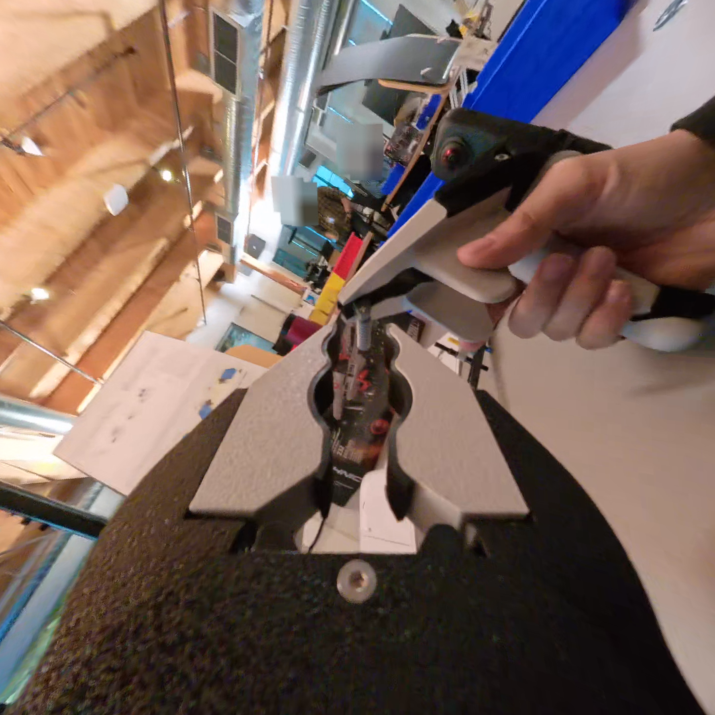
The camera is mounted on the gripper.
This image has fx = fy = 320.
how much farther is the spot at pixel (70, 576) compared to the spot at pixel (449, 413)
A rough figure will do.
Answer: 488 centimetres
What is the direct line distance between the spot at pixel (372, 533) and the spot at pixel (480, 490)? A rough figure will do.
Answer: 32 centimetres
distance camera the spot at pixel (480, 490)
A rough figure will do.
Answer: 7 centimetres
Find the distance between the spot at pixel (70, 576) and the spot at pixel (82, 469). A rough figure will do.
Answer: 671 centimetres
Distance of the spot at pixel (252, 73) from the lens? A rough figure will do.
Answer: 350 centimetres
What's the depth of the spot at pixel (372, 533) in this frame? A rough figure will do.
Answer: 34 centimetres
